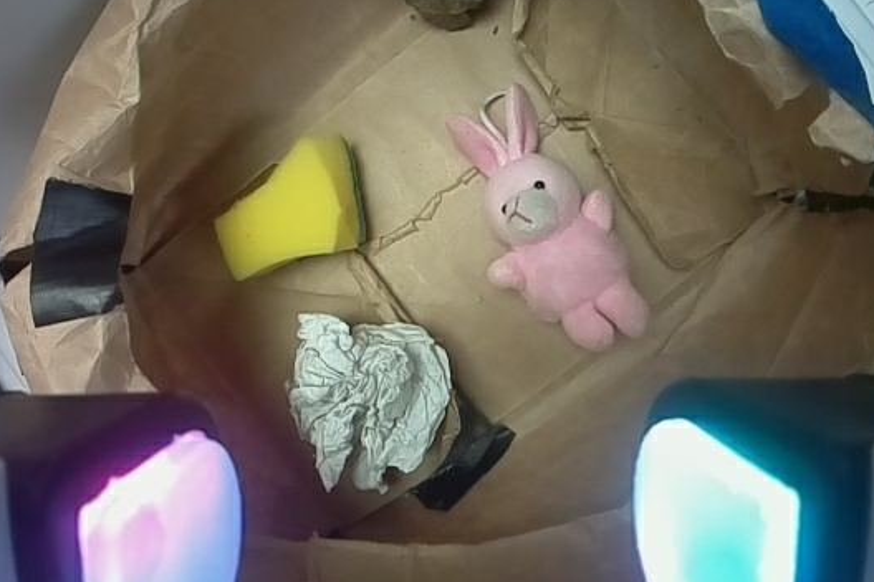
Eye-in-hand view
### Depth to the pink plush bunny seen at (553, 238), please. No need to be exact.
Somewhere near 8 in.

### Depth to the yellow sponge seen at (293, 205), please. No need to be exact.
Somewhere near 8 in.

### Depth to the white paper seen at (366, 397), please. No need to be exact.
Somewhere near 8 in.

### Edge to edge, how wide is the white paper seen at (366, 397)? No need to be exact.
Looks like 2 in.

